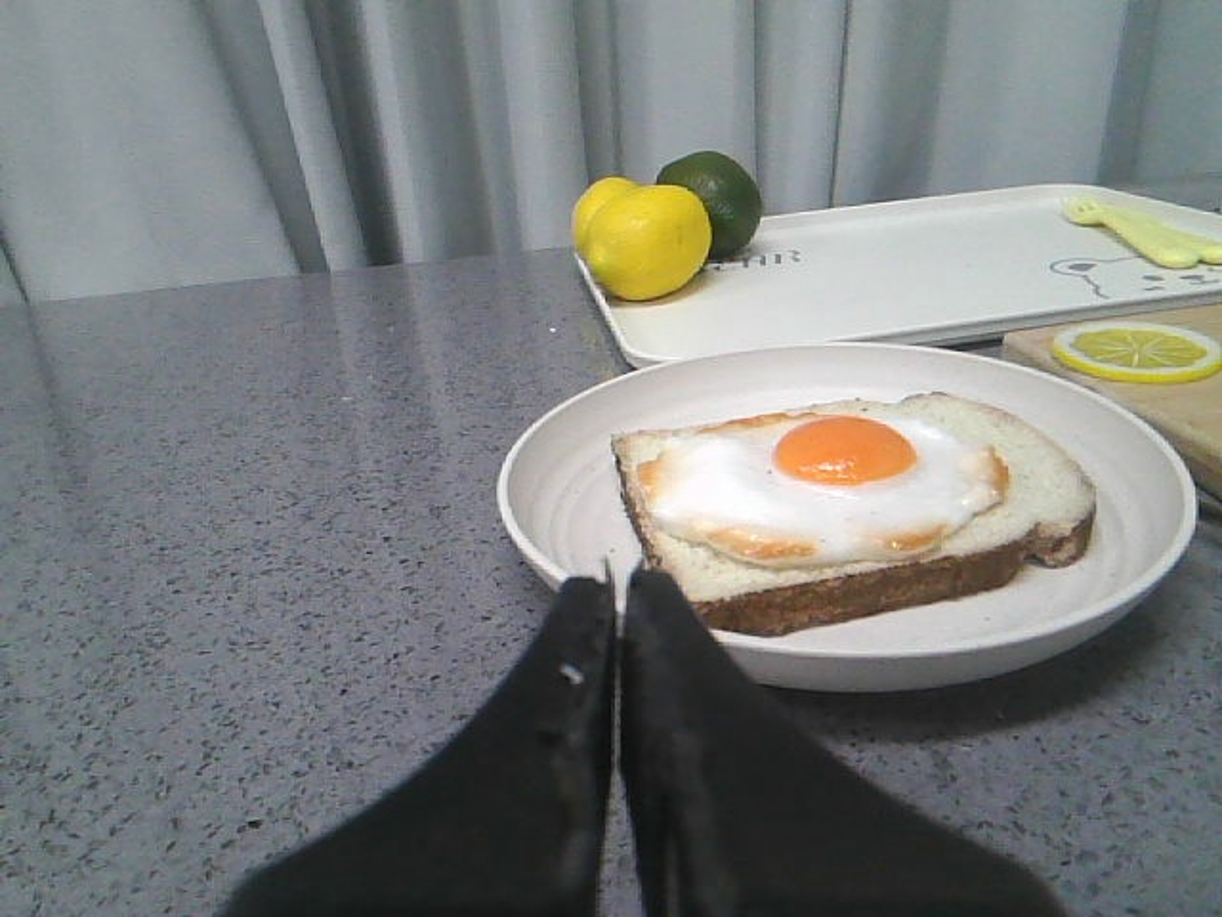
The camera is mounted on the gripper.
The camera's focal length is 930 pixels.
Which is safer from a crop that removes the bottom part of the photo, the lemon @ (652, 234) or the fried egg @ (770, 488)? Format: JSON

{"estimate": "the lemon"}

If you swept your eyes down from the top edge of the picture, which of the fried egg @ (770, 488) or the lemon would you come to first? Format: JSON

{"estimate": "the lemon"}

